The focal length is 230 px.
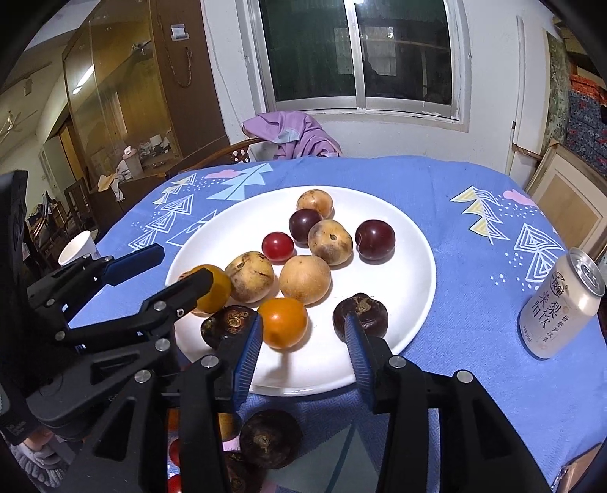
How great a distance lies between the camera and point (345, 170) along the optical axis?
38.9 centimetres

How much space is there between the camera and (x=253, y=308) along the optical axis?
20.2cm

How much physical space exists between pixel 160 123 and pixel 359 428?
168.4cm

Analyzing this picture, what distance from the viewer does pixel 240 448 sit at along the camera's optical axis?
0.358ft

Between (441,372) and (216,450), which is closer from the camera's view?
(216,450)

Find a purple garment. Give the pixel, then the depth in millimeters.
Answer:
[292,132], 884 millimeters

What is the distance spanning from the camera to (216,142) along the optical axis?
1.155m

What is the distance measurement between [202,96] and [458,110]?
139.3 centimetres

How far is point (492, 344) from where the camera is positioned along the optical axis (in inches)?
5.77

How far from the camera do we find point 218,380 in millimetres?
70

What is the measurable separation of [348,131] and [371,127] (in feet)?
0.421

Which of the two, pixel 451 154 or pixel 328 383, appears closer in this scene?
pixel 328 383

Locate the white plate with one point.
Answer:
[398,235]

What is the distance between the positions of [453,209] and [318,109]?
118.0cm

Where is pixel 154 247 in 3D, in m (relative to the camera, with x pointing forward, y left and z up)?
(0.157, 0.119, 0.009)

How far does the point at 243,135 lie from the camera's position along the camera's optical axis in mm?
1245

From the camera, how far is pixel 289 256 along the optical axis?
23.4 cm

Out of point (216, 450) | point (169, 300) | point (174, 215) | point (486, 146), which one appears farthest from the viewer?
point (486, 146)

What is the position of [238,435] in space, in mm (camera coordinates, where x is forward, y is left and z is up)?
(127, 47, -126)
